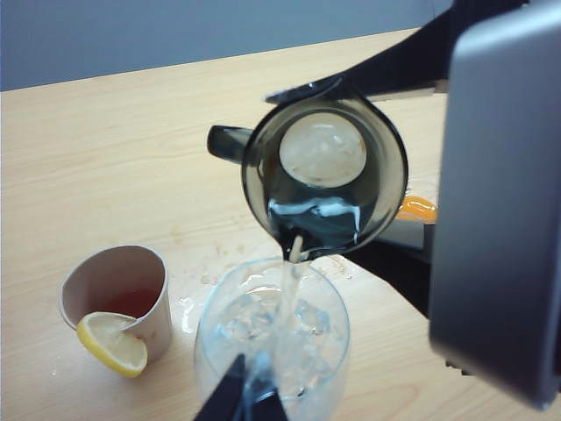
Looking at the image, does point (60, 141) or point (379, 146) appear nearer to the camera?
point (379, 146)

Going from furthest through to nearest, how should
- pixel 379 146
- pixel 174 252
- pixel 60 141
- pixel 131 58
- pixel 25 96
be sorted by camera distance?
pixel 131 58 → pixel 25 96 → pixel 60 141 → pixel 174 252 → pixel 379 146

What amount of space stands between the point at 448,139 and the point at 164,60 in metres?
0.677

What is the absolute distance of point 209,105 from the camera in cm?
59.2

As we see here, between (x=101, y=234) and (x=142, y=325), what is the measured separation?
0.622 feet

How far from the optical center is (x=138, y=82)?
0.618 metres

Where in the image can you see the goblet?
(271, 338)

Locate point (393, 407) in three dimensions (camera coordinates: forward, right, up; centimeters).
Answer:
(33.7, 8.9, -16.5)

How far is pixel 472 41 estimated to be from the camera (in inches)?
2.56

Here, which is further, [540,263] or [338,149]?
[338,149]

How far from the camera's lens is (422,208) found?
1.399 ft

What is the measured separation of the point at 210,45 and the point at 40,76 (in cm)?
26.3

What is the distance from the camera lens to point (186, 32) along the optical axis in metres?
0.654

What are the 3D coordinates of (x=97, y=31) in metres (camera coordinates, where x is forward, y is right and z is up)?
(0.601, -0.286, 0.271)

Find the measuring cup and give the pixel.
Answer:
[323,175]

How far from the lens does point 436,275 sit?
7.4 cm

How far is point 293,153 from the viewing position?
158 millimetres

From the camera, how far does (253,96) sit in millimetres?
611

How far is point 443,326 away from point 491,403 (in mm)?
335
